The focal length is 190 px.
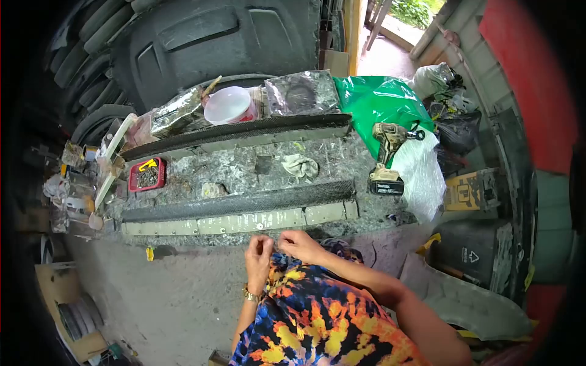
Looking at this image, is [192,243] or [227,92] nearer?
[227,92]

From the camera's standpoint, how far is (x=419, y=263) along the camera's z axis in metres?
1.265

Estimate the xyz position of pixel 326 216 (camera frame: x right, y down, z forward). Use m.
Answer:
(0.083, 0.090, 0.562)

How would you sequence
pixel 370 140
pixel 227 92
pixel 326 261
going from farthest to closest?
1. pixel 370 140
2. pixel 227 92
3. pixel 326 261

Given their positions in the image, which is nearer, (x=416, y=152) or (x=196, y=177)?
(x=416, y=152)

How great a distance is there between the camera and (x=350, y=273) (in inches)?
14.59

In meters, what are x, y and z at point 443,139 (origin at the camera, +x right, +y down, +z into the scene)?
(1.190, -0.391, 1.167)

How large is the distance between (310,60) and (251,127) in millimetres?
1006

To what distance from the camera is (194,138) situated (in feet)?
1.939

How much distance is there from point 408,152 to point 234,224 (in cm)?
65.1

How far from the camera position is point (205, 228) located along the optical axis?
559 millimetres

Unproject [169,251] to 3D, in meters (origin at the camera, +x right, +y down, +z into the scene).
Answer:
(-0.757, 0.376, 0.845)

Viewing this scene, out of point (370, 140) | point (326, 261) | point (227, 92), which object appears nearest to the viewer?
point (326, 261)

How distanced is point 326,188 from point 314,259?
0.818ft

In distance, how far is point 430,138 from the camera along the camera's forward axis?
59.2cm

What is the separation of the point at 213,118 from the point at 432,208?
868 millimetres

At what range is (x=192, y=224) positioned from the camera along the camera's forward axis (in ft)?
1.849

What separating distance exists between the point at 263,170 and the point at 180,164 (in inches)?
14.85

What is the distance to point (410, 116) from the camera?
0.588 metres

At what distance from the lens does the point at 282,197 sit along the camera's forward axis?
581 millimetres

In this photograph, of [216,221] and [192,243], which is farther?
[192,243]

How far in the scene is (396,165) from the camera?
1.942ft

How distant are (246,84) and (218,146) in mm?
1043
